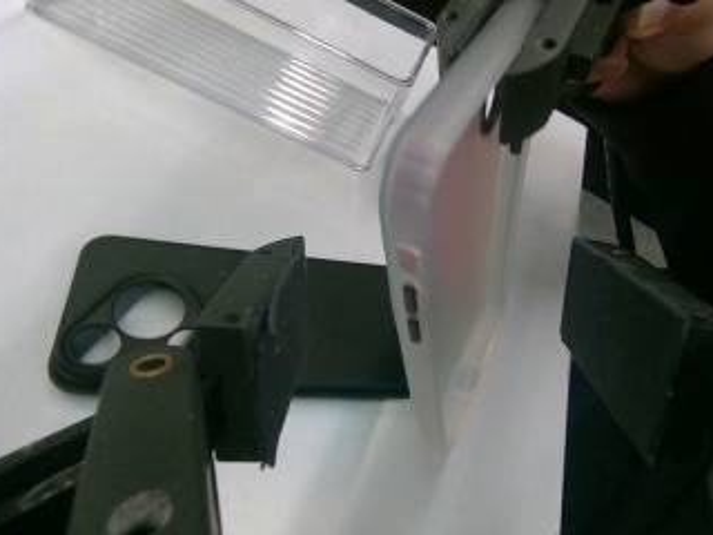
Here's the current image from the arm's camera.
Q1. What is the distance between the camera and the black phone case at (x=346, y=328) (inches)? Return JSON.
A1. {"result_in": 9.6}

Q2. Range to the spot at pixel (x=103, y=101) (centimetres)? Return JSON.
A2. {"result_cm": 29.8}

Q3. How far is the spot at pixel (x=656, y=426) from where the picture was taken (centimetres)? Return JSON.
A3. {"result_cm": 7.3}

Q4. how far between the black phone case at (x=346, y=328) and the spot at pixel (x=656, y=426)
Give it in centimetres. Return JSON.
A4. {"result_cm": 17.8}

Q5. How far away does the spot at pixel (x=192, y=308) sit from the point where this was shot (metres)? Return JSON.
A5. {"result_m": 0.223}

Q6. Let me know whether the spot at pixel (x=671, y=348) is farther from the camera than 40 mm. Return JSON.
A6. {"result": true}

